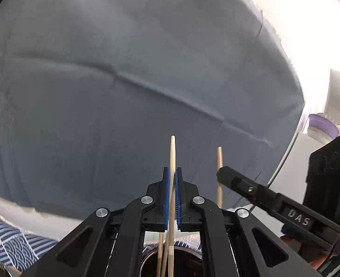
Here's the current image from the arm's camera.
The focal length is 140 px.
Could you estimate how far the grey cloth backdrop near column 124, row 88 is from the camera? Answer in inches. 6.8 inches.
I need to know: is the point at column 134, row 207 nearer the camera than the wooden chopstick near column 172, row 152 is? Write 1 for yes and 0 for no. 1
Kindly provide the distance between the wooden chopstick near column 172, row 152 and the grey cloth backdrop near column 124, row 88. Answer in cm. 10.5 centimetres.
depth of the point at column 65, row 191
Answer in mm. 199 millimetres.
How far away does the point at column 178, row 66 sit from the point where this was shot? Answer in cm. 18.7 centimetres.
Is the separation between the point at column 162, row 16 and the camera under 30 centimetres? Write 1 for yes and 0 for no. 1
